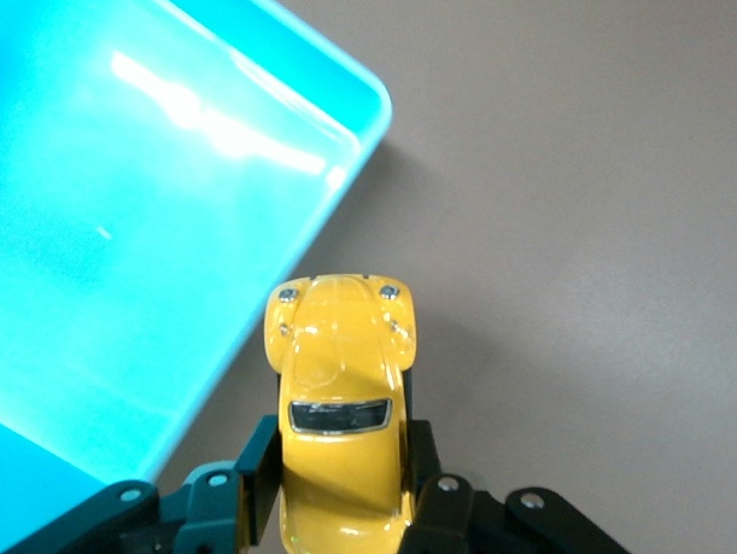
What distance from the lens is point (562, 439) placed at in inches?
13.38

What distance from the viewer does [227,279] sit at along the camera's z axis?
1.046 feet

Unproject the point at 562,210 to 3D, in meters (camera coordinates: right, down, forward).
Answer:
(0.134, -0.046, 0.319)

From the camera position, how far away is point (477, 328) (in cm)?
32.8

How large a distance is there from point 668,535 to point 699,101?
32.1 cm

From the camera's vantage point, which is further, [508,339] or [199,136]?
[508,339]

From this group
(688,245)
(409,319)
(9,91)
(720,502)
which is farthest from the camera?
(720,502)

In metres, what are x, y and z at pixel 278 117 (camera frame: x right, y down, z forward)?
(-0.059, -0.104, 0.306)

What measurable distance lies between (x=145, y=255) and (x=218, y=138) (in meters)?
0.093

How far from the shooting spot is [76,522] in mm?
101

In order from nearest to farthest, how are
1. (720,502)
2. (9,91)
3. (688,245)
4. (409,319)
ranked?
(409,319) < (9,91) < (688,245) < (720,502)

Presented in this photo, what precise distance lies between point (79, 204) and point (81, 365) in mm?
110

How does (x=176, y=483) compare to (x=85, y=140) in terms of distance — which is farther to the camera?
(x=176, y=483)

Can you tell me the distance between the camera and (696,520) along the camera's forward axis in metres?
0.351

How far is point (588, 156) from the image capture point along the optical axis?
0.316m

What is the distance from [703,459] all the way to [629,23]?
0.318 meters

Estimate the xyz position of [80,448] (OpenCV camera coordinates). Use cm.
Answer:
(-20.5, 12.2, 33.0)

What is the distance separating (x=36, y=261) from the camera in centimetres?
31.3

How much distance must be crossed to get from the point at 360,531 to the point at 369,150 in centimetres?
17.4

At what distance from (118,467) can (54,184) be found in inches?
7.92

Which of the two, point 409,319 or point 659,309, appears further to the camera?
point 659,309

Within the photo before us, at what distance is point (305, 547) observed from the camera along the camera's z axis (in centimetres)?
13.4

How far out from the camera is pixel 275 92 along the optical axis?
0.997 ft
